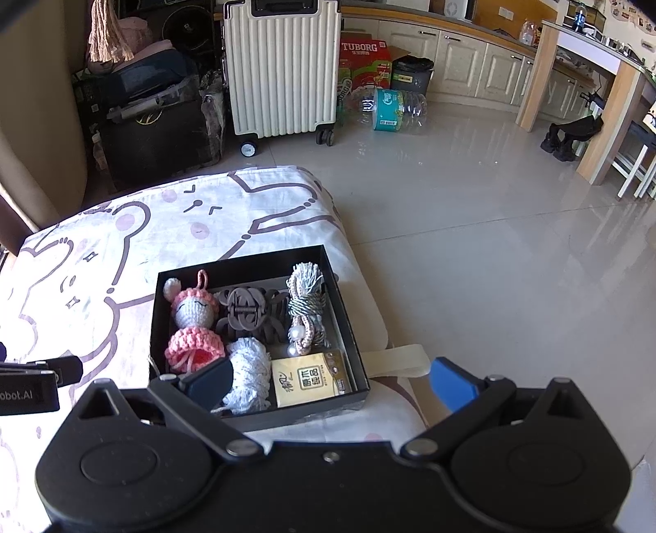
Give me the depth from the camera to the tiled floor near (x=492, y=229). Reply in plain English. Relative to the camera, the tiled floor near (x=492, y=229) sits at a depth of 754 mm.
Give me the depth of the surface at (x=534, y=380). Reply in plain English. Relative to the camera, the surface at (x=534, y=380) sits at a depth of 495 mm.
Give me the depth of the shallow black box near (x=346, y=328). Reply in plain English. Relative to the camera, the shallow black box near (x=346, y=328) sits at a depth of 290 mm.
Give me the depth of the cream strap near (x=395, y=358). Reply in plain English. Relative to the camera, the cream strap near (x=395, y=358) sits at a depth of 341 mm.
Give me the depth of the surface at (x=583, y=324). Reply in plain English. Relative to the camera, the surface at (x=583, y=324) sits at a depth of 579 mm.
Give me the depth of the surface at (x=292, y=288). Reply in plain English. Relative to the camera, the surface at (x=292, y=288) sits at a depth of 329 mm.
